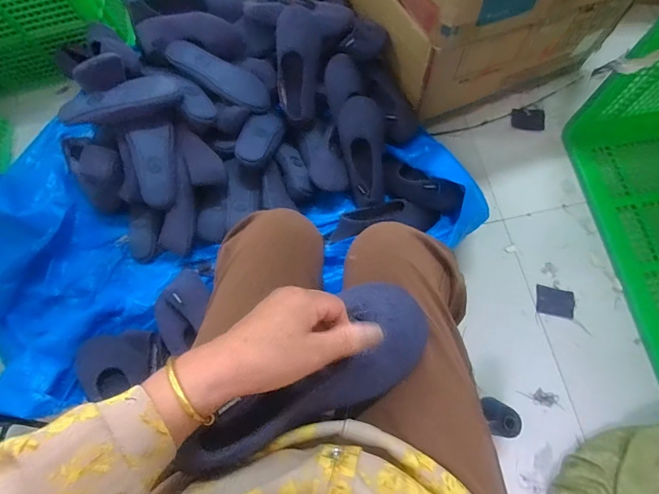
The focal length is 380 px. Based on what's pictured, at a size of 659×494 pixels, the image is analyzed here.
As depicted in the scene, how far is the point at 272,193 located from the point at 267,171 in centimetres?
5.4

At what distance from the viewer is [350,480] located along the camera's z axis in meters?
0.276

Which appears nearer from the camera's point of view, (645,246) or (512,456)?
(512,456)

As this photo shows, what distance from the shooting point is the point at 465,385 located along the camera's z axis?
1.227 ft

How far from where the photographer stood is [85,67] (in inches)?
30.29

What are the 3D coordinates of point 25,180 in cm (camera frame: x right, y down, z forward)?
(-75.8, -16.5, 93.7)

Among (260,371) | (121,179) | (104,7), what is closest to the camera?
(260,371)

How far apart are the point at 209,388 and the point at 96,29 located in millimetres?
1012

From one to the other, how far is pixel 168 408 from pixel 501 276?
2.682 ft

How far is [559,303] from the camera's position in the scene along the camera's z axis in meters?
0.837

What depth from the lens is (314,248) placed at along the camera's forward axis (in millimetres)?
453

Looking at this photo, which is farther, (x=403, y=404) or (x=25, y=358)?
(x=25, y=358)

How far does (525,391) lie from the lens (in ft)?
2.616

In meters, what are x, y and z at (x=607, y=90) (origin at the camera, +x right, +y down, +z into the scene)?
(0.602, -0.340, 0.816)

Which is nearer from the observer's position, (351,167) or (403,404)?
(403,404)

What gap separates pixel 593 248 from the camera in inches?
34.60

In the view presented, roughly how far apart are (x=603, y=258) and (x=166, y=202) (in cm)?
100.5

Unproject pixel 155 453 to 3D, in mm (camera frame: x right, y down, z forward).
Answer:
(-110, 130, 237)

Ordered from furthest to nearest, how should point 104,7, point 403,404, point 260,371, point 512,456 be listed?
point 104,7, point 512,456, point 403,404, point 260,371

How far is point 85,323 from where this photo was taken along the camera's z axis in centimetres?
80.2

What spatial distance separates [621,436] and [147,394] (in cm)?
90.1

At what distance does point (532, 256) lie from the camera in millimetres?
876

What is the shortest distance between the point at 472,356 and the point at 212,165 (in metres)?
0.730
